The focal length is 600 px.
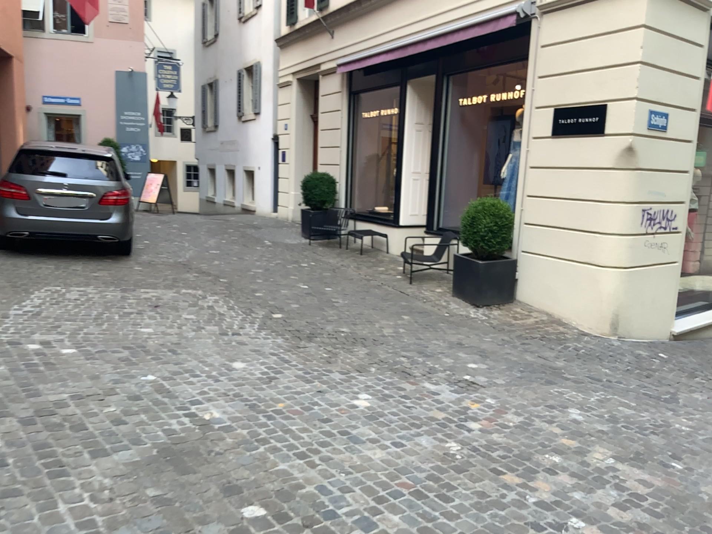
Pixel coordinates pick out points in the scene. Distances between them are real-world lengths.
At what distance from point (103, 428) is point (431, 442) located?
6.03 ft

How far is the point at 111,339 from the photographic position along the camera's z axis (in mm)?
4848

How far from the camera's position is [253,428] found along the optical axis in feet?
11.2

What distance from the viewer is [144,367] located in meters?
4.24

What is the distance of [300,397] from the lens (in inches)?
158

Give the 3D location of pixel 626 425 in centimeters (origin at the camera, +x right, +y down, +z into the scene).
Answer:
(198, 113, 430)

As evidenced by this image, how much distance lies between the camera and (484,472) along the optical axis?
324 cm

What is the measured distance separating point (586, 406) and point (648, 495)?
140cm

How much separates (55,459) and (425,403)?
7.89ft

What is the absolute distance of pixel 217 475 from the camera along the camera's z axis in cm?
281

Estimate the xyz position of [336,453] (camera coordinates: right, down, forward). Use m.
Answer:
(-0.07, 1.00, 3.23)

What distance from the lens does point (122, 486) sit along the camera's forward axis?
8.54ft

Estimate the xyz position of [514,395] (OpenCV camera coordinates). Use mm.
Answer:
(1293, 1004, 4719)

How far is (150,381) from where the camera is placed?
13.0 ft

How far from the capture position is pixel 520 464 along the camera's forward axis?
3.41 meters
